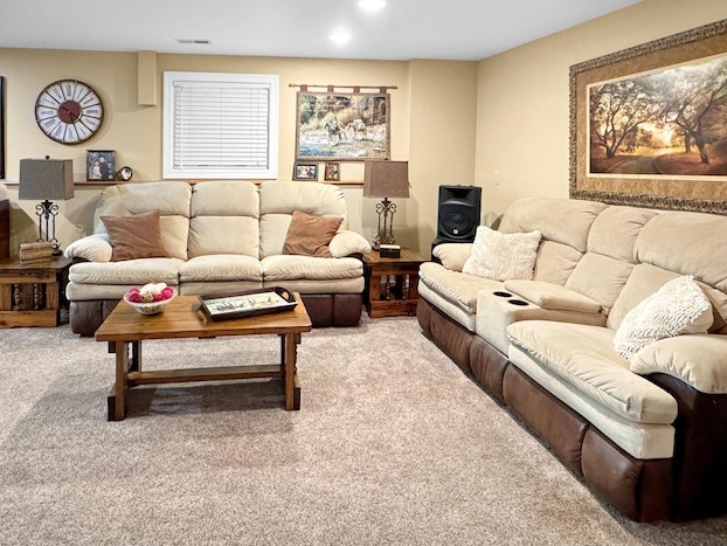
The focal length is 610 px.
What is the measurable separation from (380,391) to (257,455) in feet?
3.24

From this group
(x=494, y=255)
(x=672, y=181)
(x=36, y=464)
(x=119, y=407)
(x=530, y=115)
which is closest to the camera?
(x=36, y=464)

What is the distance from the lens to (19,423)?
9.54 ft

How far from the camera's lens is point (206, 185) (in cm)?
540

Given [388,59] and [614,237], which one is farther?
[388,59]

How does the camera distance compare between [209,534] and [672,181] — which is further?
[672,181]

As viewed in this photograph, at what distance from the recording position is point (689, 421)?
2.08m

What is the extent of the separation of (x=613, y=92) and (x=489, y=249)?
1300mm

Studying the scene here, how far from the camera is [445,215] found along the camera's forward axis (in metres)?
5.11

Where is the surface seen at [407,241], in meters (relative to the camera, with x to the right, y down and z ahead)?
(0.44, -0.32, 6.08)

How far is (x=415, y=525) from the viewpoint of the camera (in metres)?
2.14

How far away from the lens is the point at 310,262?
471 cm

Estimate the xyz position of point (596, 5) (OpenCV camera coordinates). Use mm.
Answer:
(1475, -1693, 3845)

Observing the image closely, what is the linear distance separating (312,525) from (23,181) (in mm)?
4061

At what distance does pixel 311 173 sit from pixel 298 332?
3.10 metres

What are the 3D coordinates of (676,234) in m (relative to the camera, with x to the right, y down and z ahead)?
(1.55, -0.19, 3.02)

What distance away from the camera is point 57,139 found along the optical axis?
552 cm

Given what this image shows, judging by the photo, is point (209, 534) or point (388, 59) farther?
point (388, 59)

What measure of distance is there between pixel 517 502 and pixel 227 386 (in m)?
1.80

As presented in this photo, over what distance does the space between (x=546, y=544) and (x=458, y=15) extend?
346cm

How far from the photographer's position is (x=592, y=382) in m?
2.29

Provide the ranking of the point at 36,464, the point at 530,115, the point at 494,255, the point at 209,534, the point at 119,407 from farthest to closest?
the point at 530,115, the point at 494,255, the point at 119,407, the point at 36,464, the point at 209,534

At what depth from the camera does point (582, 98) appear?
4.30 m
